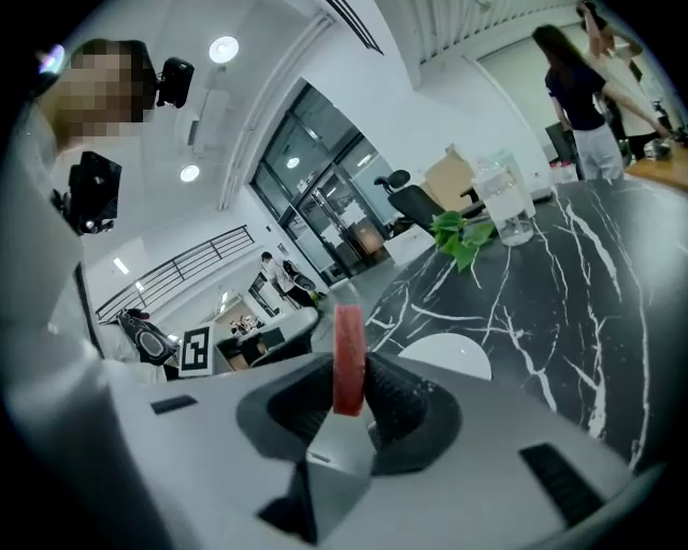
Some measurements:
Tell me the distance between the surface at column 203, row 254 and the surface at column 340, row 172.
4.49 m
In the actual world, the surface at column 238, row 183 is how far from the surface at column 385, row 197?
4.61 m
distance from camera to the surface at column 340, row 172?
3.28 m
